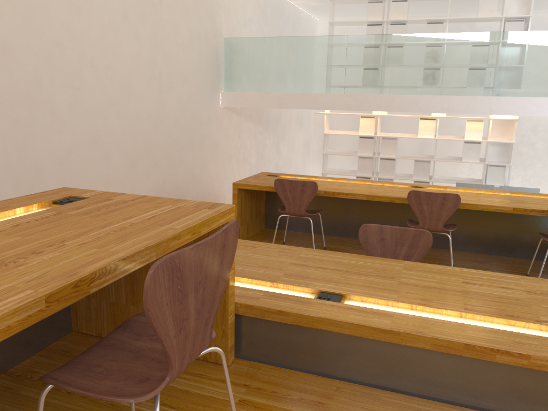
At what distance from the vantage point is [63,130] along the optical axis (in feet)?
13.9

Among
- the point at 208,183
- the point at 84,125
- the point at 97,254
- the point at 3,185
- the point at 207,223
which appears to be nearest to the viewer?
the point at 97,254

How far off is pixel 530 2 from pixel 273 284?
672cm

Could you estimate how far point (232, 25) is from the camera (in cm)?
720

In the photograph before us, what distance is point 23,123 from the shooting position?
3.82 m

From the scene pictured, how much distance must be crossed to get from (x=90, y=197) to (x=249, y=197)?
293cm

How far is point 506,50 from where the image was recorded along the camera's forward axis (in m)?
5.77

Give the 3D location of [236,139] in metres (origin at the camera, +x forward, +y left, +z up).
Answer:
(7.72, 0.61, 1.07)

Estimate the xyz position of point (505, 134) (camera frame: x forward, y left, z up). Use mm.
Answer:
(7199, -3519, 1084)

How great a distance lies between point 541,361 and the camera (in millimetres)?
1448

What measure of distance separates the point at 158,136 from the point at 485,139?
4896mm

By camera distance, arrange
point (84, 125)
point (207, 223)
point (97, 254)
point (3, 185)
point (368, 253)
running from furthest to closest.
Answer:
1. point (84, 125)
2. point (3, 185)
3. point (368, 253)
4. point (207, 223)
5. point (97, 254)

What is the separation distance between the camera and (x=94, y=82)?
4.53m

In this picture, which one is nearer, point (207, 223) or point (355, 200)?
point (207, 223)

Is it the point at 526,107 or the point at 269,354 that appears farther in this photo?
the point at 526,107

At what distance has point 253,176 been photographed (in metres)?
4.69

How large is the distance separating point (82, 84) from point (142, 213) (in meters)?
3.38

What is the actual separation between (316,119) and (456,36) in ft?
20.5

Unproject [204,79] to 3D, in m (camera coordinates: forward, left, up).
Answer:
(6.53, 0.96, 1.74)

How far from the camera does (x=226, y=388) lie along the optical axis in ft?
5.36

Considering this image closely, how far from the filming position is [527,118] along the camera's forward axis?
10441 mm

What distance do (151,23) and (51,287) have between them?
16.3ft
